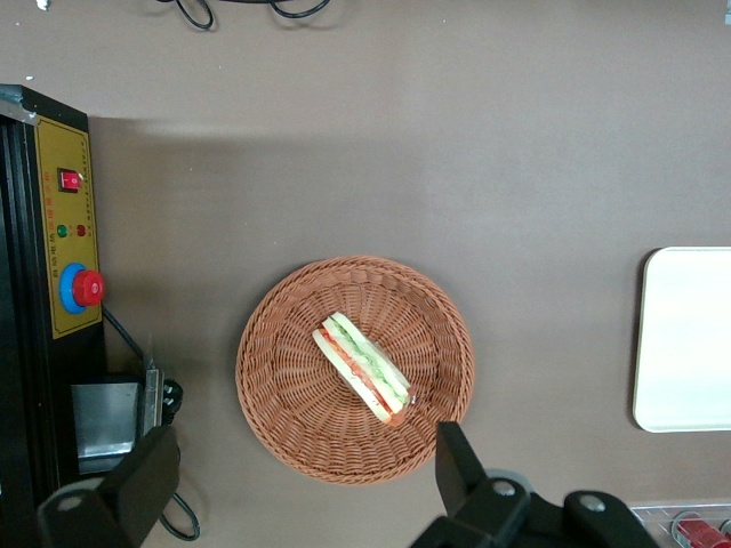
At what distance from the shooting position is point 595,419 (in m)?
0.630

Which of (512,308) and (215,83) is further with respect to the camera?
(512,308)

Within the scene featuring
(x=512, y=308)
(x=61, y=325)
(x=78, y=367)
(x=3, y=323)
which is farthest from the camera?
(x=512, y=308)

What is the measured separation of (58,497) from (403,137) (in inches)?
21.13

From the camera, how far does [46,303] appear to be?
1.447 feet

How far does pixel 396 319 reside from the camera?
0.580 metres

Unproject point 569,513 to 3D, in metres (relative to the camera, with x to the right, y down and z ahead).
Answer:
(0.045, 0.052, 0.098)

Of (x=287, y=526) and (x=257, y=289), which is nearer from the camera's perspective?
(x=257, y=289)

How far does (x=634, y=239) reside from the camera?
0.604 metres

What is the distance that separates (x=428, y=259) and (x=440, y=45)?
273 mm

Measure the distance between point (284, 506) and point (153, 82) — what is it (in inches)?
22.94

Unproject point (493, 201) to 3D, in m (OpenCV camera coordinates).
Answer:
(0.166, -0.104, 0.586)

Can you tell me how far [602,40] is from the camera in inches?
22.51

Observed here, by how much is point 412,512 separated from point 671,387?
1.343ft

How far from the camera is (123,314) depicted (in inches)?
22.44

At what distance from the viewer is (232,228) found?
22.37 inches

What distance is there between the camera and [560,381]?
0.620 meters
